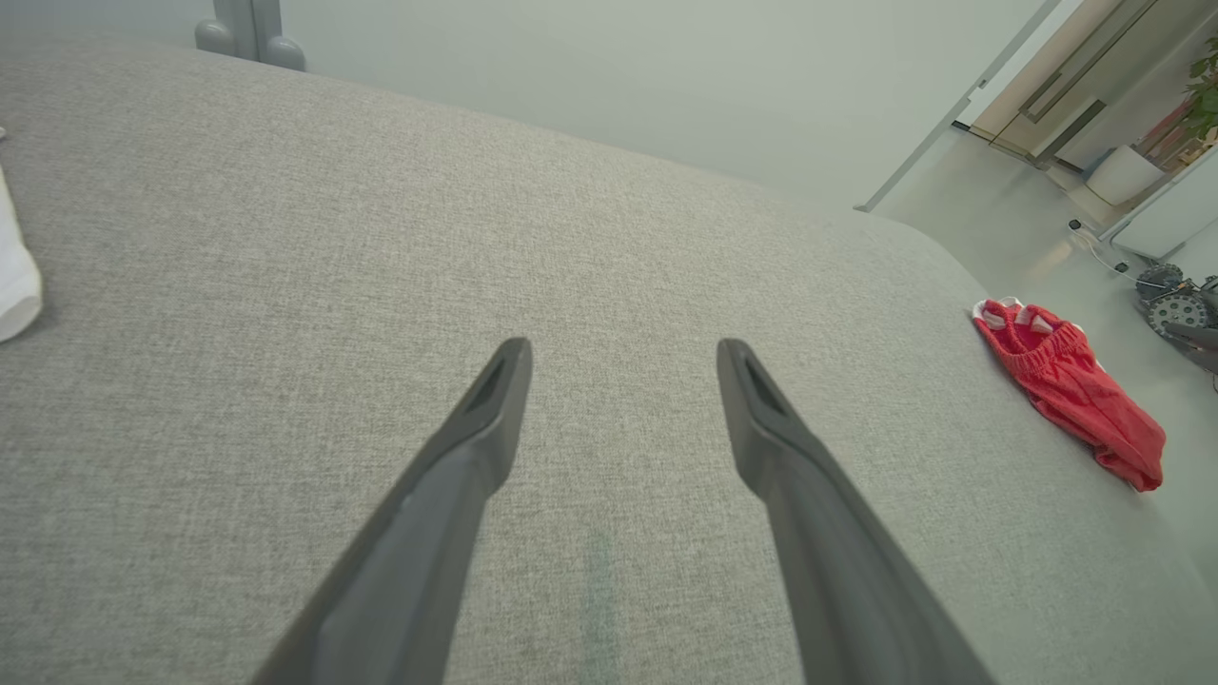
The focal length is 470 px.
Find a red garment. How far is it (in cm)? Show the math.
Position in the image: (1074, 390)
Endpoints: (1043, 416), (1101, 368)
Span in the image = √((1101 − 1043)² + (416 − 368)²) = 75 px
Physical span ≈ 5.8 cm
Depth = focal length × physical span / span in the image = 470 × 5.8 / 75 = 36.3 cm
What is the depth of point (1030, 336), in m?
0.377
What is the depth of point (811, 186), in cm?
76.6
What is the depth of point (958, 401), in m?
0.312
